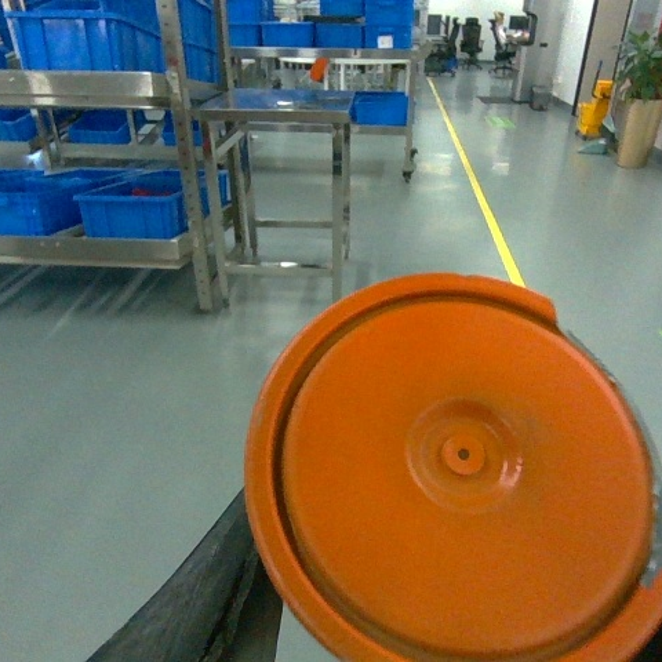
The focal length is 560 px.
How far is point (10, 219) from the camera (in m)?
2.02
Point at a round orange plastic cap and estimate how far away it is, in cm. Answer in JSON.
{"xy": [450, 479], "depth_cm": 6.6}
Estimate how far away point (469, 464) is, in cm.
6.6
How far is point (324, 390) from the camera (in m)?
0.07
